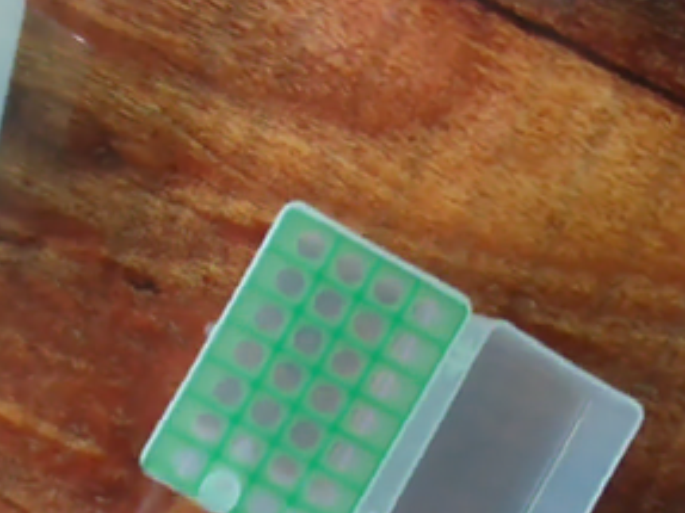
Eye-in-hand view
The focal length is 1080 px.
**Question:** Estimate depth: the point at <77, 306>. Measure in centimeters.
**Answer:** 55.9 cm

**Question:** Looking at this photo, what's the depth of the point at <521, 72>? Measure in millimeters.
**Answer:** 564 mm

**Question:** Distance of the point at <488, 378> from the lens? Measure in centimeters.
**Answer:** 54.6 cm

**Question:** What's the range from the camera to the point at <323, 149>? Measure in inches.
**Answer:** 22.1 in

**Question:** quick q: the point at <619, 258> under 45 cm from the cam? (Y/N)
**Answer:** N

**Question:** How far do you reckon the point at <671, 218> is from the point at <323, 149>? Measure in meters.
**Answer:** 0.184 m

